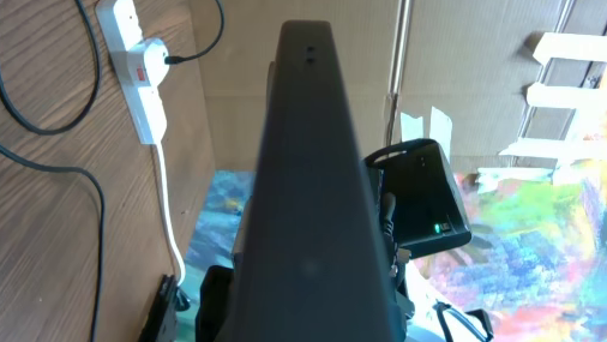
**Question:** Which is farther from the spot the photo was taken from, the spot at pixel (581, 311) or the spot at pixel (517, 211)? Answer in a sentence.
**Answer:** The spot at pixel (581, 311) sits farther back.

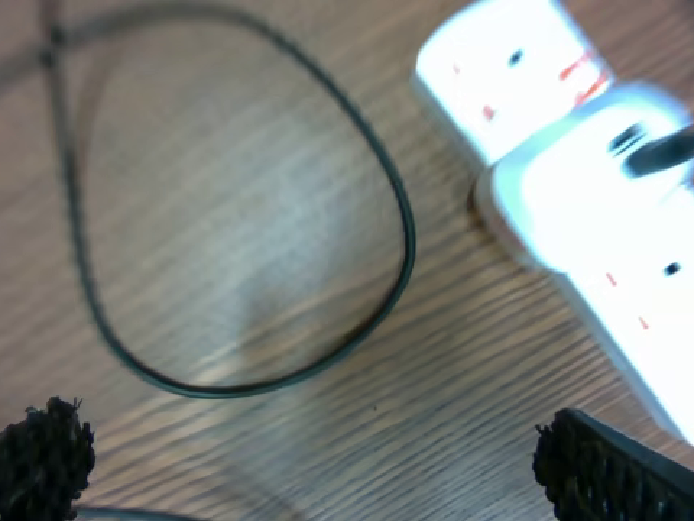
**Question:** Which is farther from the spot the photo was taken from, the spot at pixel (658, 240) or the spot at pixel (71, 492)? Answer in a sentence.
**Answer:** The spot at pixel (658, 240) sits farther back.

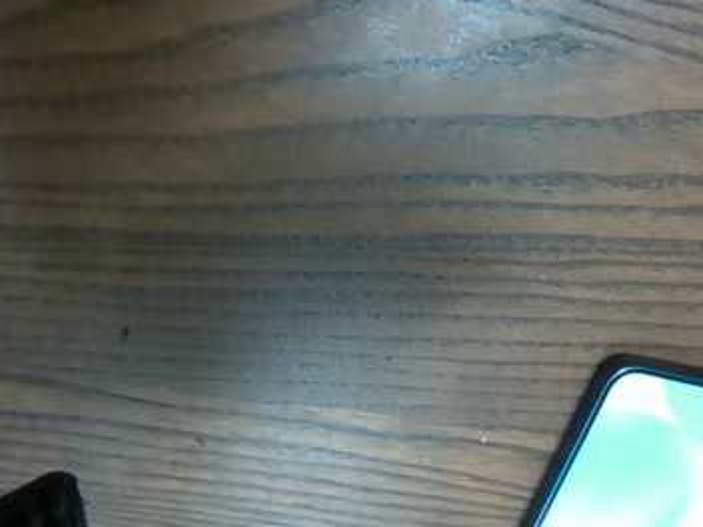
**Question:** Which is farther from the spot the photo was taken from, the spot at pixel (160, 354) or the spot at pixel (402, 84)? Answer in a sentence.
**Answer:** The spot at pixel (160, 354) sits farther back.

